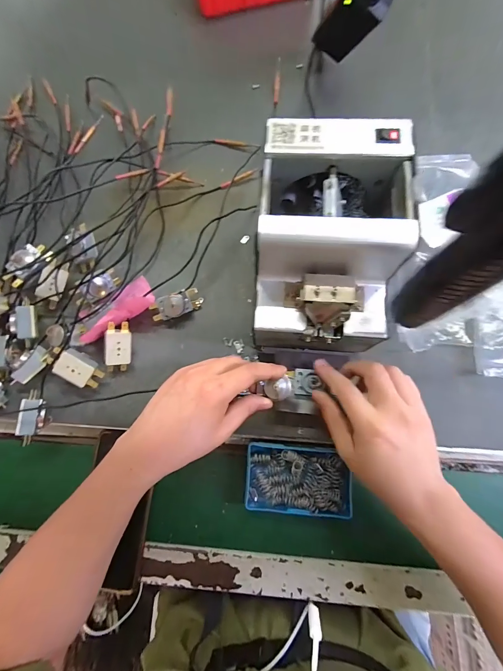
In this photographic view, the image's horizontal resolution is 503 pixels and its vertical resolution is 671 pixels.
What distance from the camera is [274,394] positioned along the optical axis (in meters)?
0.308

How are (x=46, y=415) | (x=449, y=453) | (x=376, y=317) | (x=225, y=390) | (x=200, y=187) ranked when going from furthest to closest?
(x=200, y=187), (x=449, y=453), (x=46, y=415), (x=376, y=317), (x=225, y=390)

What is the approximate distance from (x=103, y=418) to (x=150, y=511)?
0.399ft

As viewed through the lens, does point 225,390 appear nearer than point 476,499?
Yes

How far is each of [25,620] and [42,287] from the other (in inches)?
12.72

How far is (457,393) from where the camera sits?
36.0cm

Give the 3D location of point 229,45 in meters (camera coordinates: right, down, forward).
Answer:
(-0.040, -0.497, 0.520)

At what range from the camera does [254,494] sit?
361mm

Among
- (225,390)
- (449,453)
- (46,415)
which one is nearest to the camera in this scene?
(225,390)

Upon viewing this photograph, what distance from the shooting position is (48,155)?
1.421 ft

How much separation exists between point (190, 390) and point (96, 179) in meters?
0.320

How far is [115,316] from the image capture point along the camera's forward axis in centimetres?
34.6

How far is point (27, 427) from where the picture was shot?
33.0 centimetres

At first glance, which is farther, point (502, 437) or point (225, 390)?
point (502, 437)

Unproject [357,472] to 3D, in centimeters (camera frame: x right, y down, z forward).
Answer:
(9.3, 12.1, 28.7)

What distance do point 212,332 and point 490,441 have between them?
32.6 centimetres

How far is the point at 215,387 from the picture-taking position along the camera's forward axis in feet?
0.852

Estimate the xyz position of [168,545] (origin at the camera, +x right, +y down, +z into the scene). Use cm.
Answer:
(-9.8, 24.1, 35.9)

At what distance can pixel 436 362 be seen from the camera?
1.198 ft

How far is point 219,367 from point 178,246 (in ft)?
0.704

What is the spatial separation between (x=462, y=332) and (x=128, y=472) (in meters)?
0.373

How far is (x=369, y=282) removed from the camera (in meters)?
0.308

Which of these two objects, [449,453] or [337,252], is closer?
[337,252]
